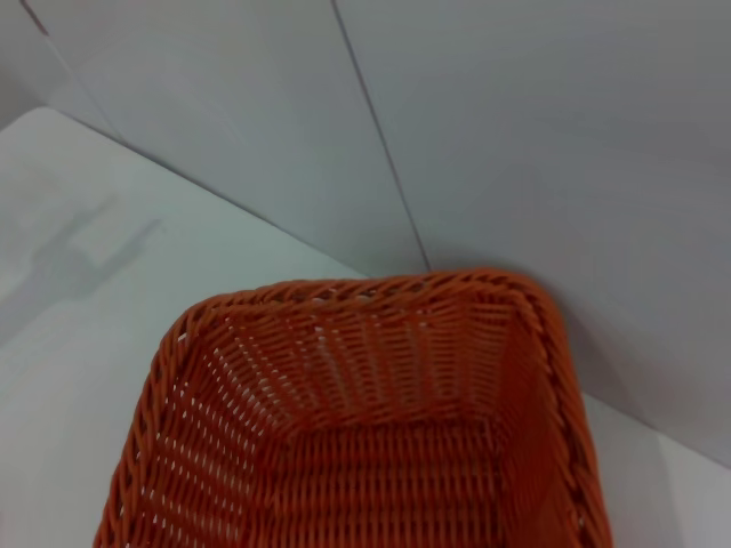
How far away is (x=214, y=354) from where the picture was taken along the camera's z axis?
390 millimetres

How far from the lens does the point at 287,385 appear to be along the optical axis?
421 millimetres

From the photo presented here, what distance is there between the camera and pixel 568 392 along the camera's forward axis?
0.997 ft

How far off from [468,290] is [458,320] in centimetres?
2.4

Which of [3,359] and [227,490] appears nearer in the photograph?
[227,490]

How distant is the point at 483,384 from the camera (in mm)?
398

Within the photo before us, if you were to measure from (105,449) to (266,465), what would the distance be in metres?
0.119

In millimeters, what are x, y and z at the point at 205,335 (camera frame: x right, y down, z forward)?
(-92, 33, 380)

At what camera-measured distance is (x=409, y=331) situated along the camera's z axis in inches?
14.67

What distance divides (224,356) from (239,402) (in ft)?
0.117

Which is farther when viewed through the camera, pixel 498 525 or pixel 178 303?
pixel 178 303

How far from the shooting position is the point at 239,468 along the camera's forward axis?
416 mm

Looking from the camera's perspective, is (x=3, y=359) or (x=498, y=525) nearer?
(x=498, y=525)

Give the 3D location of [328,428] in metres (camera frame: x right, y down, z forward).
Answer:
(-0.029, 0.098, 0.442)

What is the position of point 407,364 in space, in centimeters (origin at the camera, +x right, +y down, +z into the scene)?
(1.9, 5.1, 39.5)

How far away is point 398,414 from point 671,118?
0.860 feet

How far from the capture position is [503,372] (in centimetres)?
37.9

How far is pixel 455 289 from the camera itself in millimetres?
346

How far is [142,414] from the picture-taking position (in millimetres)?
355

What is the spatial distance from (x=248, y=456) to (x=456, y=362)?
142 millimetres

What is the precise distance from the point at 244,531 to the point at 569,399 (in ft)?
0.689
